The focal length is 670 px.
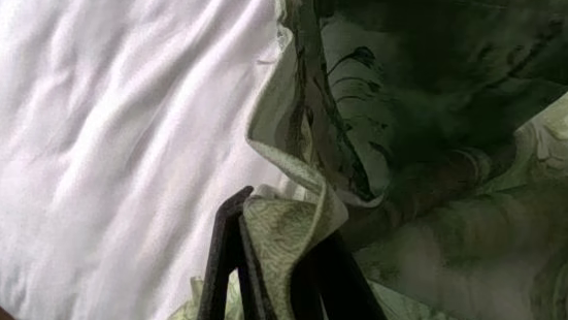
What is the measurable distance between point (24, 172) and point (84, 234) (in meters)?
0.084

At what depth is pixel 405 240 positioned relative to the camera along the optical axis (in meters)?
0.185

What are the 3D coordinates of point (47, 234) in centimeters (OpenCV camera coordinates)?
(-19.6, 6.1, 53.3)

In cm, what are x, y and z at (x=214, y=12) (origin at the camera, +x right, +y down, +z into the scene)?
(-5.1, -10.4, 48.6)

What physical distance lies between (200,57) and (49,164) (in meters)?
0.160

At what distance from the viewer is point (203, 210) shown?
18.56 inches

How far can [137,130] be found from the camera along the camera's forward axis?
0.503 metres

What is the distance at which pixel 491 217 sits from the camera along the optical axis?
0.191 meters

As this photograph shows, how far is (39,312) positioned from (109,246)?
99mm

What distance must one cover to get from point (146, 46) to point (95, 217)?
13.7cm

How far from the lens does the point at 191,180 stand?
1.573ft

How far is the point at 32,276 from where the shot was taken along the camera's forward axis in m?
0.539

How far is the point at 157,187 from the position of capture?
491 mm

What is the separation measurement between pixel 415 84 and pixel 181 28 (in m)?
0.347

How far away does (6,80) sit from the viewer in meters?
0.563

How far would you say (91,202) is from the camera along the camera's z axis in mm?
515

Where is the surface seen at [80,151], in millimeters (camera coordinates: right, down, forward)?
(-163, -7, 524)

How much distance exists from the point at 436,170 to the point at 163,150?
1.082 ft
